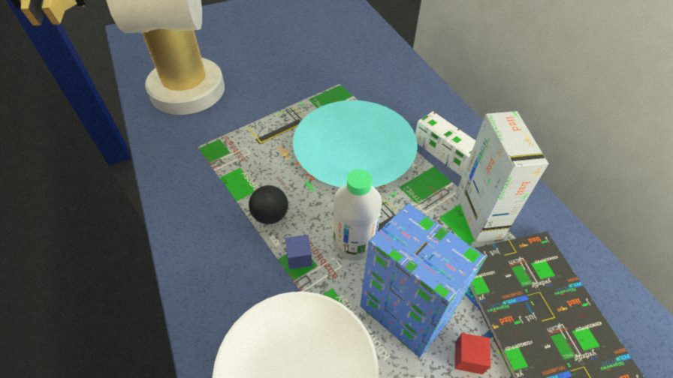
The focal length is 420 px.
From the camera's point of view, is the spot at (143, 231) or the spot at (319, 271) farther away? spot at (143, 231)
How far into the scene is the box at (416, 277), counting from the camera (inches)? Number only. 15.5
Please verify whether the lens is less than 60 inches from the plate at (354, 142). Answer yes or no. yes
